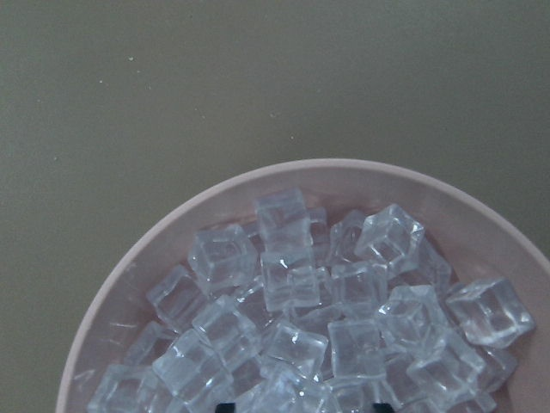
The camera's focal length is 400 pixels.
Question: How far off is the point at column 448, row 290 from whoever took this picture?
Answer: 7.3 inches

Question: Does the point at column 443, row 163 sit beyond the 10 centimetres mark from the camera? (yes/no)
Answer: yes

